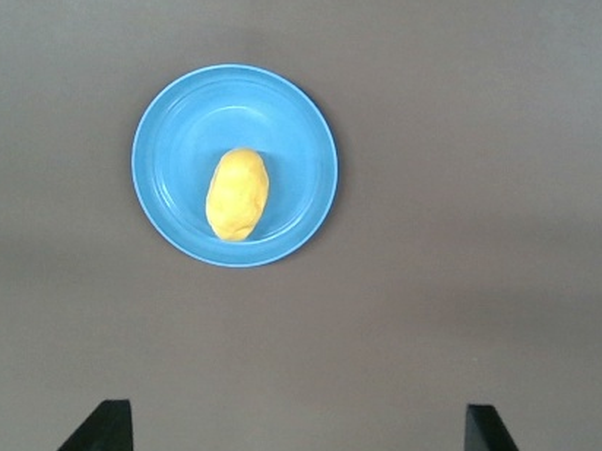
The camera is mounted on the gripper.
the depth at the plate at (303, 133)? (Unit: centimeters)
55.5

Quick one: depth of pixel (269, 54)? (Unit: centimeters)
54.6

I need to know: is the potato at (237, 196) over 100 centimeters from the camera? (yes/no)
No.

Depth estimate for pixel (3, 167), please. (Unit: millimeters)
592

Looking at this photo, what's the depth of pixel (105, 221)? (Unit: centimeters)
59.9

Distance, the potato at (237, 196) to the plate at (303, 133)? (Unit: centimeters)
9.3

